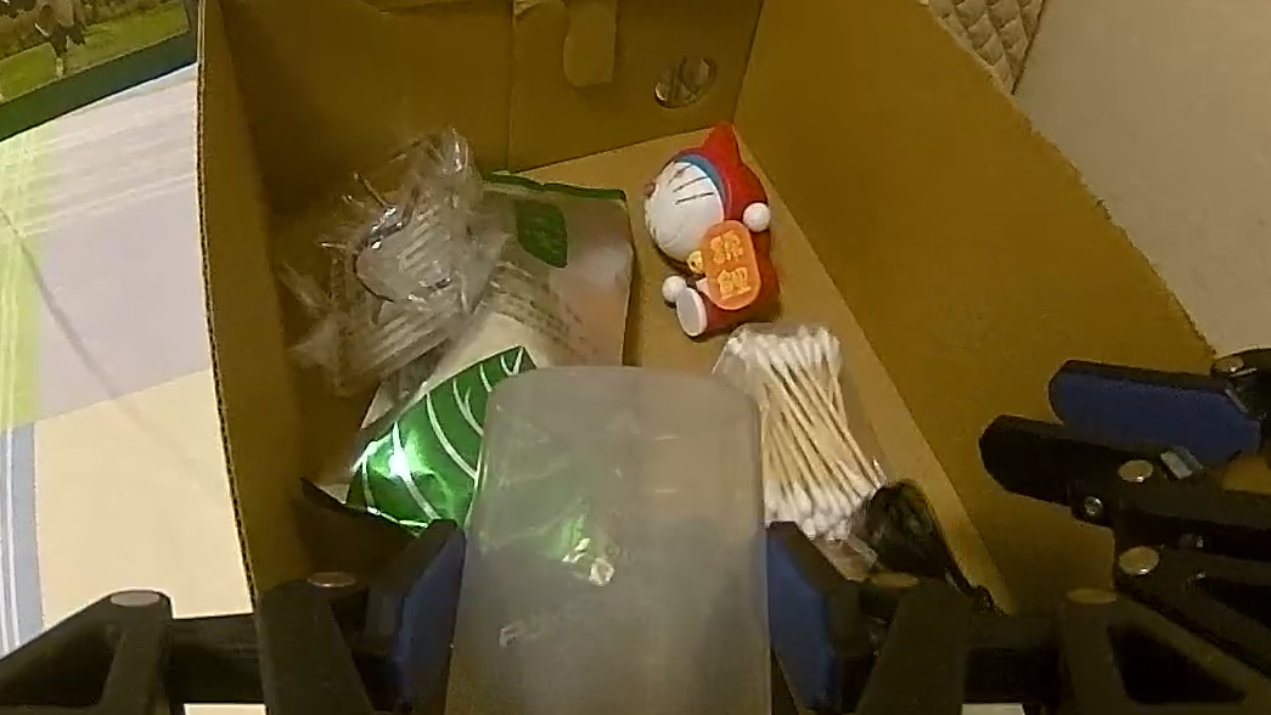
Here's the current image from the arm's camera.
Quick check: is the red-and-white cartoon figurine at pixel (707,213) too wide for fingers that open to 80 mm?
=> No
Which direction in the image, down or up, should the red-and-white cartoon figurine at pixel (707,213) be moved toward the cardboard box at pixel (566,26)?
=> Up
